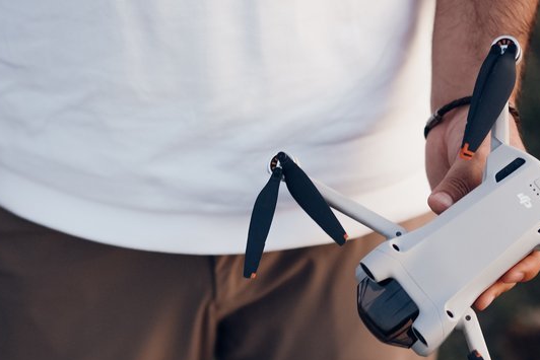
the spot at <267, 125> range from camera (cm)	86.8
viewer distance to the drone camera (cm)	75.7
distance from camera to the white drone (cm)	75.8
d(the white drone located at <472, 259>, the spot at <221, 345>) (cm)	33.3
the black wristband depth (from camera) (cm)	84.1
